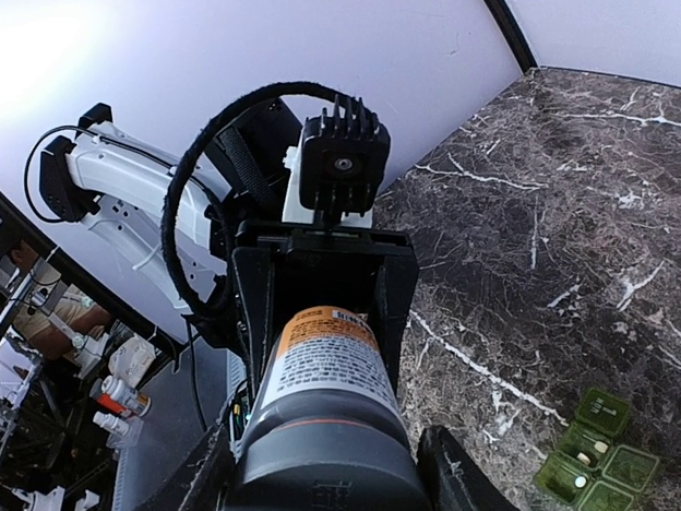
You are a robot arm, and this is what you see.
measured depth of the spot at pixel <333, 352> - 4.7 inches
measured depth of the spot at pixel <74, 144> - 11.6 inches
measured depth of the spot at pixel <262, 325> - 6.5 inches
measured depth of the spot at pixel <415, 471> - 3.0 inches
measured depth of the spot at pixel <338, 411> - 3.6 inches
measured depth of the spot at pixel <37, 449> - 82.6 inches
the spot at pixel <195, 224> depth from viewpoint - 12.3 inches
